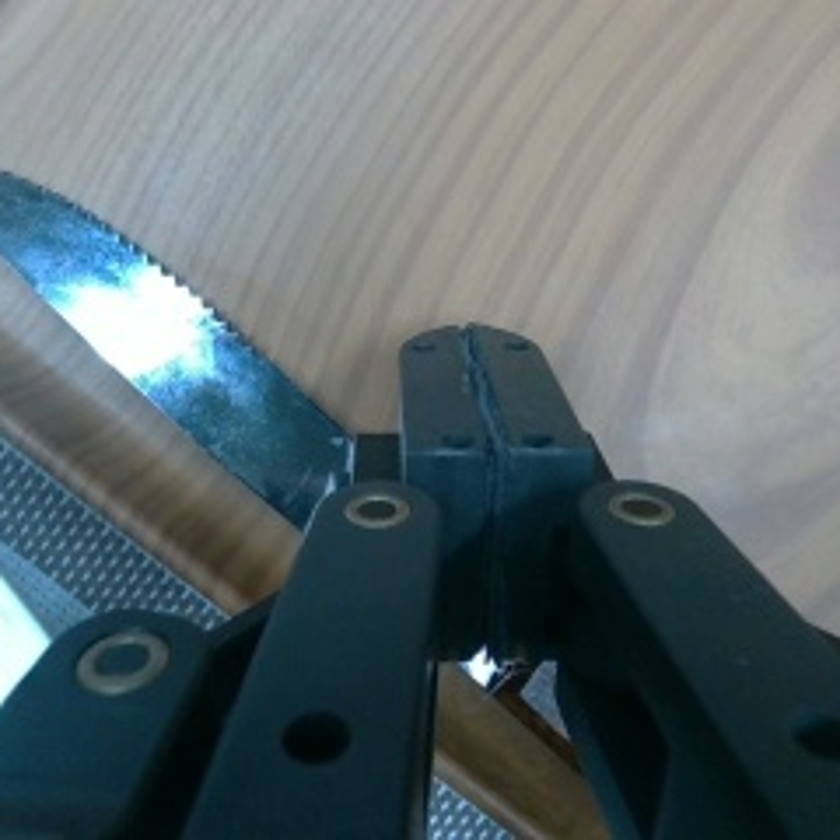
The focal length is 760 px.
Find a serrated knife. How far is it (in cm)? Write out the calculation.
Location: (127, 330)
Edge pixels: (98, 348), (166, 273)
Apparent size = √((166 − 98)² + (348 − 273)²) = 101 px
Actual size ≈ 1.4 cm
Depth = focal length × actual size / apparent size = 760 × 1.4 / 101 = 10.5 cm
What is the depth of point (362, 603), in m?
0.062
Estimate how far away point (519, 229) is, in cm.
10.9
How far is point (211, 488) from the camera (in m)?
0.108
